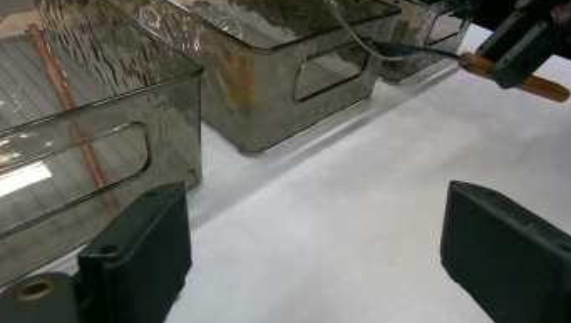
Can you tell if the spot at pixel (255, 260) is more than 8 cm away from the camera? Yes.
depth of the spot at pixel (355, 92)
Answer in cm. About 30.4 cm.
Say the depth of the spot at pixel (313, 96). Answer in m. About 0.261 m.
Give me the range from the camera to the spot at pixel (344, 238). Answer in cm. About 20.5 cm.
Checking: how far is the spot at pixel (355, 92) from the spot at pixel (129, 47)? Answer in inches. About 6.8 in.
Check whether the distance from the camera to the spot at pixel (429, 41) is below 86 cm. Yes.
